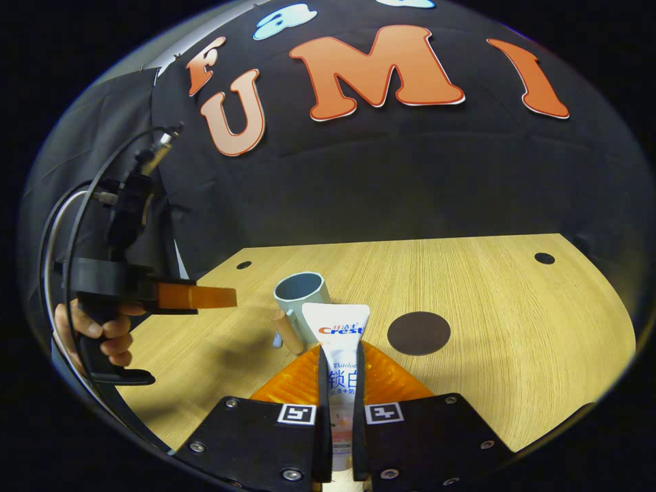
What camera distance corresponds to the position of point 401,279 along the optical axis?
16.08 inches

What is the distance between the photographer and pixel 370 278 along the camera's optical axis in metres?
0.442

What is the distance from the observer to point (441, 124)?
1.160 ft

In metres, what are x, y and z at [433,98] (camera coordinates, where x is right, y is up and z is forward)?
(0.220, 0.366, 0.319)

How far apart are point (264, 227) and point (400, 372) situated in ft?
2.464

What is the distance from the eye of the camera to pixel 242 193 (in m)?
0.715

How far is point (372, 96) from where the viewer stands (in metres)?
0.376

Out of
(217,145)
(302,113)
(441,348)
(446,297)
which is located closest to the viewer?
(441,348)

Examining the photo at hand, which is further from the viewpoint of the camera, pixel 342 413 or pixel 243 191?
pixel 243 191

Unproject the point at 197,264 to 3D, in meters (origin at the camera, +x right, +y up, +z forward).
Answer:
(-0.614, -0.095, 0.887)

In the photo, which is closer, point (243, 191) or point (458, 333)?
point (458, 333)

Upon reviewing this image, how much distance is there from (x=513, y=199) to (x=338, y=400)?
1.857 feet

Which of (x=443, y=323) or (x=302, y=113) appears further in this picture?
(x=302, y=113)

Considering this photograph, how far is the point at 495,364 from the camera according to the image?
0.166 metres

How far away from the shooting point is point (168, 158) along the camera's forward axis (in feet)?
2.468

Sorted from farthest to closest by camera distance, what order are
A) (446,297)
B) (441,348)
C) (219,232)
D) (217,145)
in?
(219,232) → (217,145) → (446,297) → (441,348)

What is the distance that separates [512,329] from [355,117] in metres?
0.568

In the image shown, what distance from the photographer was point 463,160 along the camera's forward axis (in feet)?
1.253

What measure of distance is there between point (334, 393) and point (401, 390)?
3.5 cm

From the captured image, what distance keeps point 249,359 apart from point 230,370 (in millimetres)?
41

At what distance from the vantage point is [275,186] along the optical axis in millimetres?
650

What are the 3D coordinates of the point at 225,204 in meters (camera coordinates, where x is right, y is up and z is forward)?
(-0.394, 0.182, 0.759)

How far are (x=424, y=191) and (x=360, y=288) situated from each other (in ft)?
0.991
